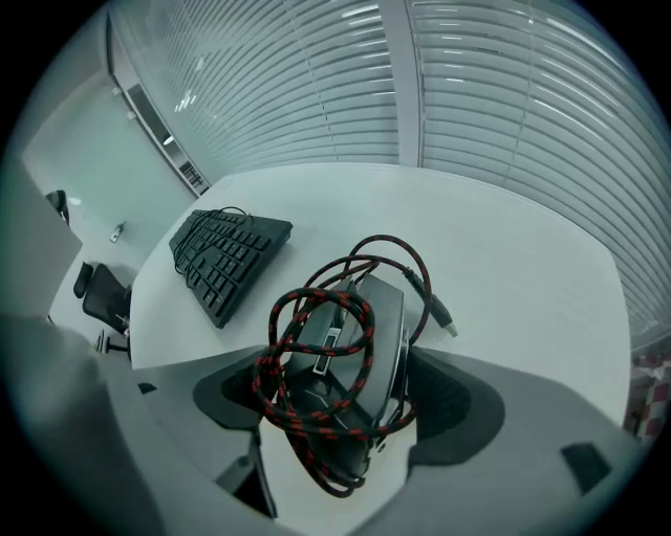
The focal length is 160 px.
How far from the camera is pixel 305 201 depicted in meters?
0.270

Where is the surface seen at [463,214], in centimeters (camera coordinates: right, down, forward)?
(18.7, -7.8, 18.9)

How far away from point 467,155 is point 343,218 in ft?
0.840

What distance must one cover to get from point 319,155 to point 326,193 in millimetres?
203

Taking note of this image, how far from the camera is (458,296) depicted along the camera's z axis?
14.9cm

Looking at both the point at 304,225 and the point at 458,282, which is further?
the point at 304,225

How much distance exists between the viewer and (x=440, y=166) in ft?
0.795

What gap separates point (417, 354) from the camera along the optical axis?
7.1 cm

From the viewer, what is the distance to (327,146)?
1.111 feet

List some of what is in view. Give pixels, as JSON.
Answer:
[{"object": "mouse", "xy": [361, 313]}]

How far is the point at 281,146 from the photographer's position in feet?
1.288

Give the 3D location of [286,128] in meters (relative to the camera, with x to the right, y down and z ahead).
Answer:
(-0.134, -0.375, 0.334)

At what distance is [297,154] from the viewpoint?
1.307ft

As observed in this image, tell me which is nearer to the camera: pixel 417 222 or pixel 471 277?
pixel 471 277

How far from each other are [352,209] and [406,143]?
187 mm

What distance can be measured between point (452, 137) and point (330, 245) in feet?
0.931

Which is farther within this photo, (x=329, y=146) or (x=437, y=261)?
(x=329, y=146)

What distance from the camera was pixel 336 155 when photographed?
0.352m
